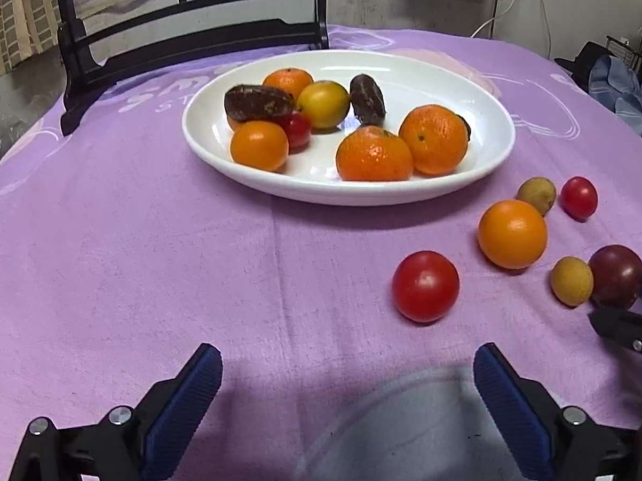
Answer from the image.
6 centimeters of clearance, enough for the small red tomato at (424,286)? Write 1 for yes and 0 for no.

1

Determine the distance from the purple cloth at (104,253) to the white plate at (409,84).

About 304 millimeters

